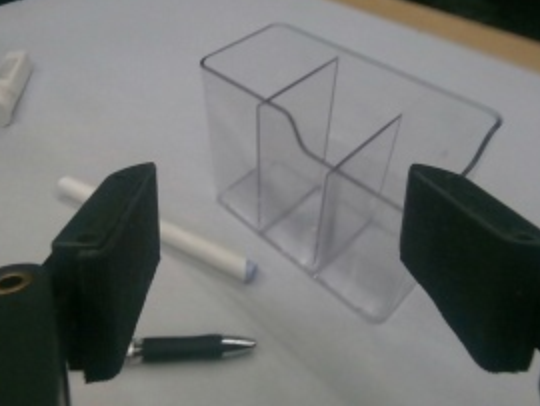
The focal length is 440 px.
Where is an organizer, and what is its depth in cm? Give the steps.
Pixel: (327, 121)
Opposite edges: (270, 243), (369, 58)
Size in the image = sqrt((369 - 270)^2 + (243 - 58)^2) = 210 px
True size: about 11.5 cm
Depth = focal length * true size / size in the image = 440 * 11.5 / 210 = 24.1 cm
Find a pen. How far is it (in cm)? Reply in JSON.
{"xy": [211, 347], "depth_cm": 20.6}
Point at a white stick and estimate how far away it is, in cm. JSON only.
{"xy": [239, 267], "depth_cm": 23.6}
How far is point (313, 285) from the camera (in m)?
0.239
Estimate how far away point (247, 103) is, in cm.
20.1
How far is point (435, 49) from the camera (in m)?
0.420
